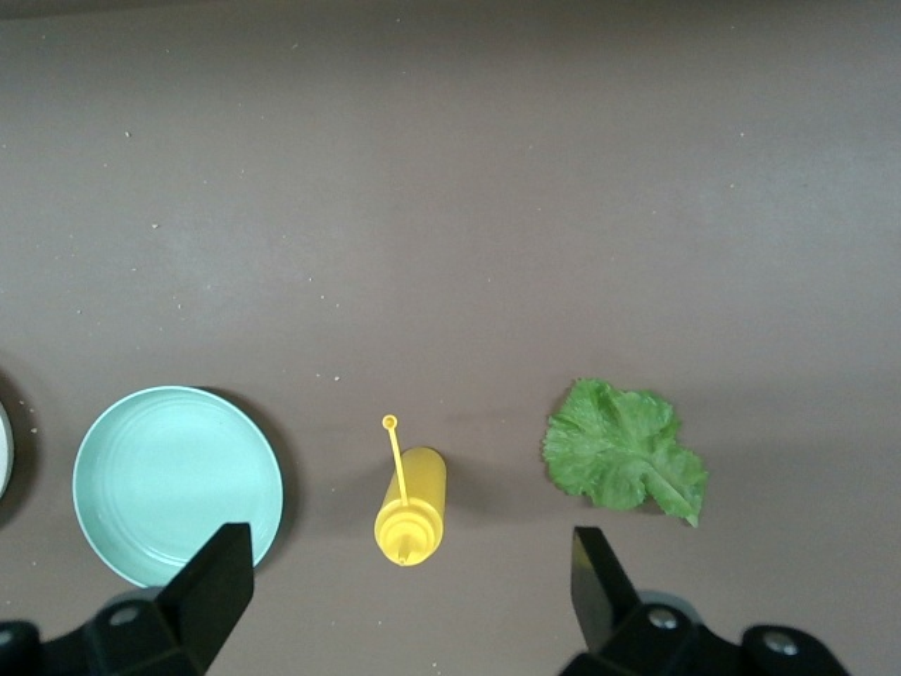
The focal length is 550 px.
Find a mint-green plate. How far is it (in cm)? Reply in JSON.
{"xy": [173, 464], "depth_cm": 52.0}
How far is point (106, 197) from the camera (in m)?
0.510
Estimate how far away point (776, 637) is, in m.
0.096
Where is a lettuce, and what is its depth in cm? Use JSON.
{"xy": [614, 451], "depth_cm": 49.4}
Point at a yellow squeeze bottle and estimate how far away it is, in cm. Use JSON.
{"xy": [411, 514], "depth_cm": 36.7}
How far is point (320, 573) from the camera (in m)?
0.527
